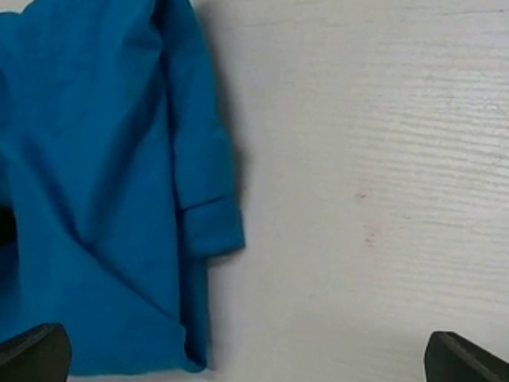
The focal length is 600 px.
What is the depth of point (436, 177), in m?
0.271
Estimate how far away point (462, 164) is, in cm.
26.5
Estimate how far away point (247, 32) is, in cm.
32.6
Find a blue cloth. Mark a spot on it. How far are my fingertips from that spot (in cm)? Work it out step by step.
Where the fingertips would meet: pixel (244, 346), depth ≈ 14.9 cm
Blue cloth: pixel (66, 109), depth ≈ 32.8 cm
Forward = object depth − fingertip depth = 32.8 − 14.9 = 17.9 cm
Right of the fingertips ≈ -10.5 cm
Down from the fingertips ≈ -10.9 cm
Straight-line distance = √(forward² + right² + down²) = √(17.9² + (-10.5)² + (-10.9)²) = 23.4 cm
